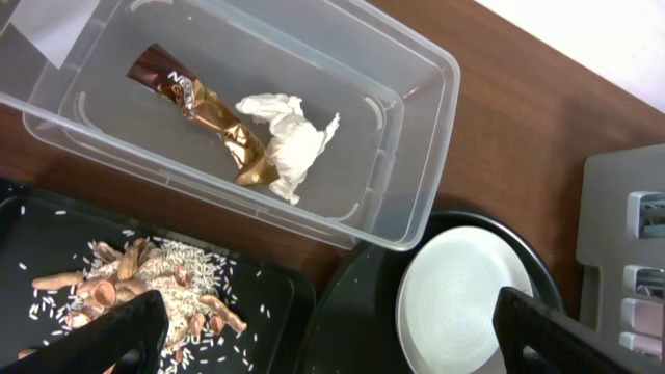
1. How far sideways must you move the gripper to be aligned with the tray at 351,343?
1.9 cm to the right
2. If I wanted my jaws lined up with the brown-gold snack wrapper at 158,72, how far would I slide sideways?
14.3 cm to the left
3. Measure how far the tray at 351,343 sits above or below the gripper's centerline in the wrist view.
22.2 cm down
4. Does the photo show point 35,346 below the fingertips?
yes
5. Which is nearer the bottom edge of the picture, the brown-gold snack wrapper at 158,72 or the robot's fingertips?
the robot's fingertips
